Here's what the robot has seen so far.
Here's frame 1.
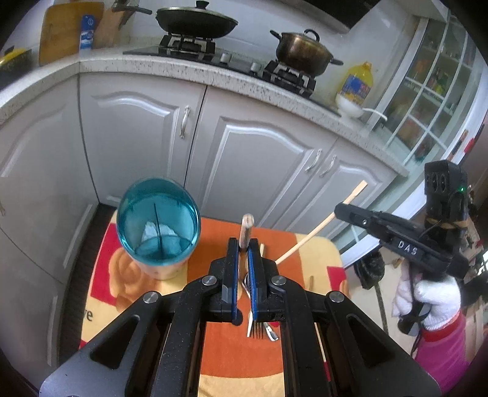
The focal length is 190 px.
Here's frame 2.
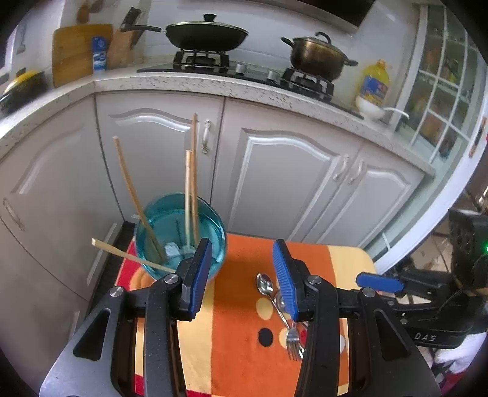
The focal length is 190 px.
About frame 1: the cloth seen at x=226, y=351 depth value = 243mm
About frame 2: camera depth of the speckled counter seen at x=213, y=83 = 395mm
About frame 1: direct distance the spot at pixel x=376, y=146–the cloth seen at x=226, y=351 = 744mm
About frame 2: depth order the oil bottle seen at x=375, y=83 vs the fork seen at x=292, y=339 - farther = the oil bottle
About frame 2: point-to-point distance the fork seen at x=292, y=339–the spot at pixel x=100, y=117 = 806mm
